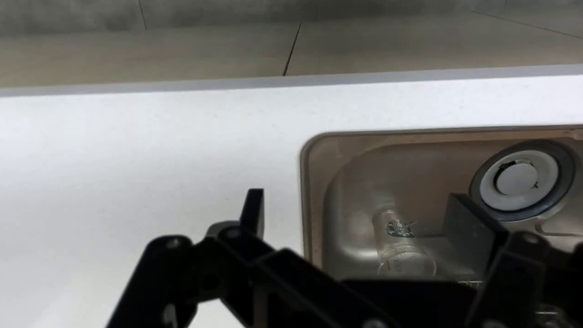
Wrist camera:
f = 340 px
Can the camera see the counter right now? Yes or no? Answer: yes
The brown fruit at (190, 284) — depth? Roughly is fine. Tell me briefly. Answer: I can't see the brown fruit here.
